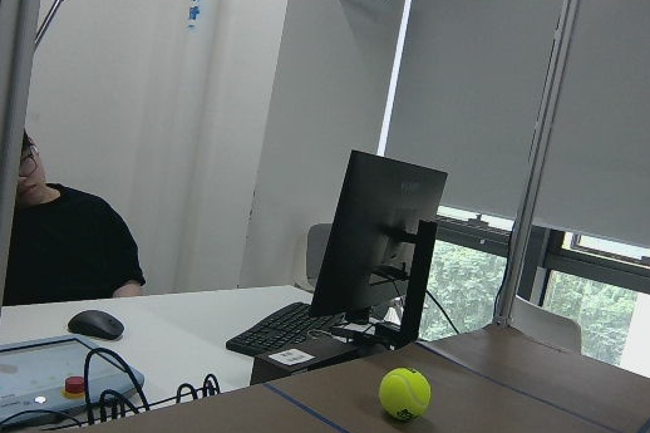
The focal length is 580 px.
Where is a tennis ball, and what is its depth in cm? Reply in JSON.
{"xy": [403, 387], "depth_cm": 76.4}
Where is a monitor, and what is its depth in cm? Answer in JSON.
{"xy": [378, 255], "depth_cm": 122.8}
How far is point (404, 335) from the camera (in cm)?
124.9
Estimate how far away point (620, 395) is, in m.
1.052
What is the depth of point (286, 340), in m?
1.267
